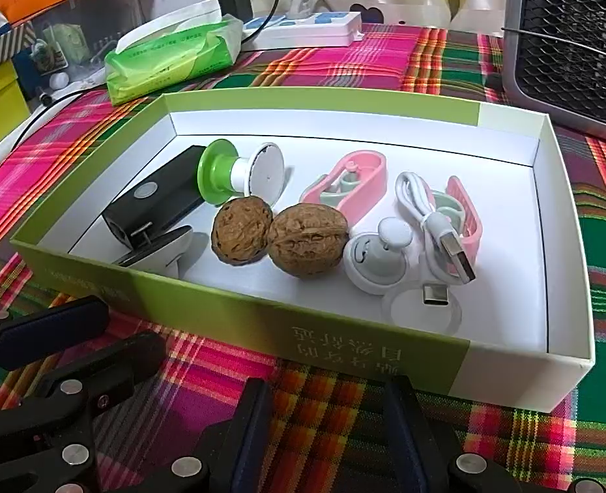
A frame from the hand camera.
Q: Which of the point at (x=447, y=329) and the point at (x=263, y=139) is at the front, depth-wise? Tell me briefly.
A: The point at (x=447, y=329) is the nearer one.
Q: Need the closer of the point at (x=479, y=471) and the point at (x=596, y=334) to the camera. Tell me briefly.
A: The point at (x=479, y=471) sits closer.
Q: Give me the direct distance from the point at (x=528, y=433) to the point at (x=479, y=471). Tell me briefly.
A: Around 5.3 cm.
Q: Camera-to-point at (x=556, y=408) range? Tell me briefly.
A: It's 10.8 cm away.
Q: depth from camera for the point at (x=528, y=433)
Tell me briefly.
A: 10.4 cm.
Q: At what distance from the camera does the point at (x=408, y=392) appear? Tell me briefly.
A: Estimated at 10.3 cm.
